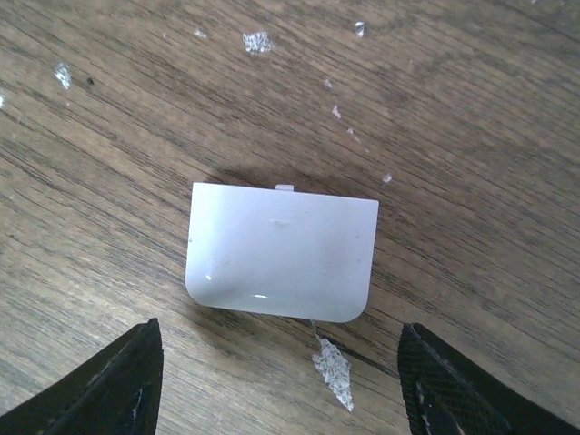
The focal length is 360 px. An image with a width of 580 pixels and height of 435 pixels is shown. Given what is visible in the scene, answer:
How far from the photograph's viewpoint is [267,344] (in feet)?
0.368

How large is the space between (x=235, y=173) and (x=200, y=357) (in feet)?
0.197

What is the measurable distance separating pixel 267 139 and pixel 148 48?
47 mm

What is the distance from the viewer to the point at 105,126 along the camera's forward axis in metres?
0.112

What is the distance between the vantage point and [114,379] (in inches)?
2.73

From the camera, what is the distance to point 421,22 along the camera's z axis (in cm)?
10.4

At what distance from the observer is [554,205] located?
4.10 inches

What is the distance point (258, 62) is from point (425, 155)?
0.189ft

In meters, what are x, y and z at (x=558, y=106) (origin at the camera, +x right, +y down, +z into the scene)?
(0.078, -0.032, 0.103)

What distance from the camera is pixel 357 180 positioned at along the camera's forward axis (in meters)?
0.108

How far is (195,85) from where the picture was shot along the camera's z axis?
11.0 cm

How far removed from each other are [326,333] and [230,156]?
0.063m

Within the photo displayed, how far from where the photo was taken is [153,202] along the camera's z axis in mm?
112

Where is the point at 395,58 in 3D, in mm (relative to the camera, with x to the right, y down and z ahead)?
(32, -47, 105)

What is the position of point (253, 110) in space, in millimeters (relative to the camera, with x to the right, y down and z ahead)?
(-11, -33, 109)

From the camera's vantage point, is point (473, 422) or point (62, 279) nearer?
point (473, 422)

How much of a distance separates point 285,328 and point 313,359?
0.013 m

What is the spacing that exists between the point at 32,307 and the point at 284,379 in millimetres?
87

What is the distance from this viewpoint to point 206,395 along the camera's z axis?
11.5 cm

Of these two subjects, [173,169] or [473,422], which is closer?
[473,422]
